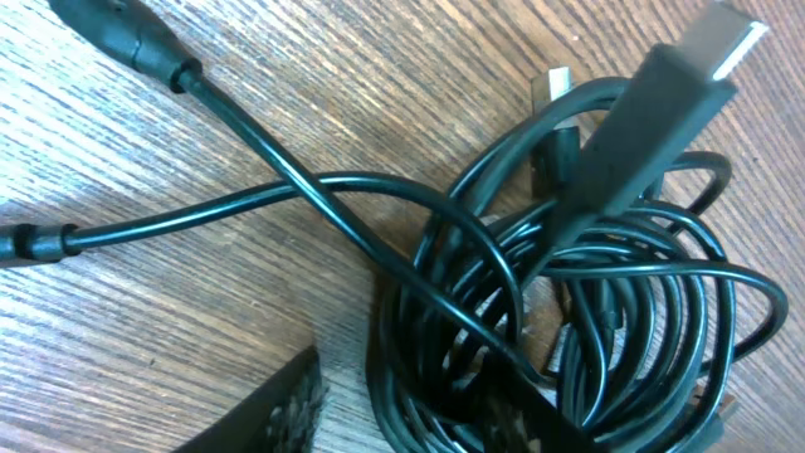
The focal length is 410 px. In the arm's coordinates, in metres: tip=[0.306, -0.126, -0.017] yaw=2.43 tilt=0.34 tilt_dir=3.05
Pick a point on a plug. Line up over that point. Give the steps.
Plug: pixel (116, 24)
Where the gripper would land: (399, 372)
Gap right in the image ≈ -0.047 m
Gap up in the image ≈ 0.071 m
Image right, in the arm's axes = (cos(yaw), sin(yaw)) = (cos(2.43), sin(2.43)) = (-0.757, 0.653)
Image up, in the arm's axes = (-sin(yaw), cos(yaw)) = (-0.653, -0.757)
Move = gap right × image right + gap up × image up = -0.047 × (-0.757, 0.653) + 0.071 × (-0.653, -0.757) = (-0.011, -0.084) m
Goal = tip + move = (0.306, -0.126) + (-0.011, -0.084) = (0.295, -0.210) m
Distance to move = √((-0.011)² + (-0.084)²) = 0.085 m
Lined up before the move (within 0.02 m)? 0.085 ≥ 0.02, so no
